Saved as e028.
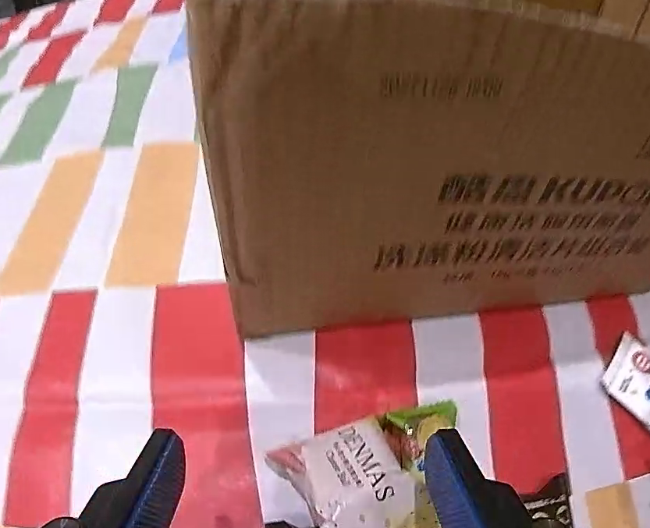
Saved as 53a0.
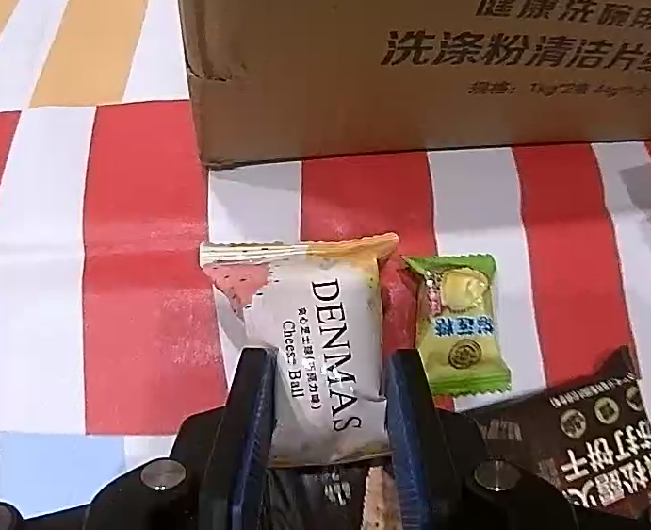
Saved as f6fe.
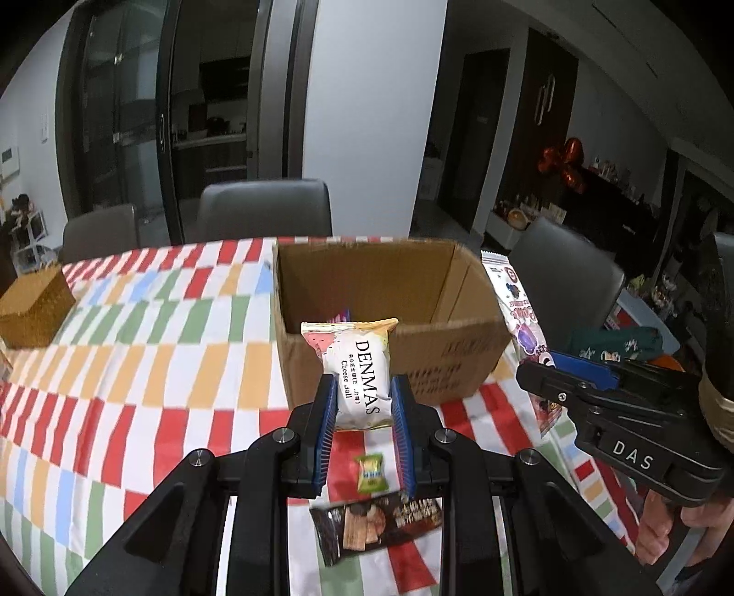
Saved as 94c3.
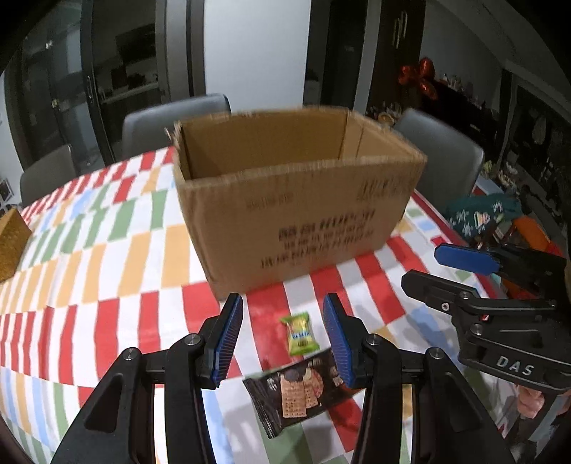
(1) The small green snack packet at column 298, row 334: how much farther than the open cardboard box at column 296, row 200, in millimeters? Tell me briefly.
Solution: Something like 41 millimeters.
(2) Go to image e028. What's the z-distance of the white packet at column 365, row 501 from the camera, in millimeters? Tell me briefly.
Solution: 130 millimeters from the camera.
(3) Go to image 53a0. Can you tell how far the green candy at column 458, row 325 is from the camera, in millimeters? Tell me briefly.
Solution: It's 158 millimeters away.
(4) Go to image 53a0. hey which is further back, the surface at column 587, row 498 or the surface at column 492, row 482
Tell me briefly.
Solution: Farther: the surface at column 587, row 498
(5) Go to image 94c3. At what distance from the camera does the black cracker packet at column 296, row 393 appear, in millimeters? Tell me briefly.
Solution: 157 millimeters, roughly.
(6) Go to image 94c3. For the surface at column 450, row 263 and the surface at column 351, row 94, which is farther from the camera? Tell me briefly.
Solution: The surface at column 351, row 94 is the more distant one.
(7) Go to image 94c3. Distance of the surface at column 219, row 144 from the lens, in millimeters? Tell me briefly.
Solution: Approximately 237 millimeters.
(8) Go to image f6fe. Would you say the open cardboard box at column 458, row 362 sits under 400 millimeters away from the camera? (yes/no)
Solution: yes
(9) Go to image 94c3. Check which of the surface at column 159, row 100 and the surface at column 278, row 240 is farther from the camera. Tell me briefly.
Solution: The surface at column 159, row 100 is further.
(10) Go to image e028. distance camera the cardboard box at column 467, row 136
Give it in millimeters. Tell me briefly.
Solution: 125 millimeters, roughly.
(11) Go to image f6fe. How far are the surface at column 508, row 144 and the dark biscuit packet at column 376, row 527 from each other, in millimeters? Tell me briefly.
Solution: Straight line: 2708 millimeters.
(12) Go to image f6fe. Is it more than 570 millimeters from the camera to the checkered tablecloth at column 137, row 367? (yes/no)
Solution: no
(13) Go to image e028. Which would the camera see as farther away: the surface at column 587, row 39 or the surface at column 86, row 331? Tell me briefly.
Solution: Farther: the surface at column 86, row 331
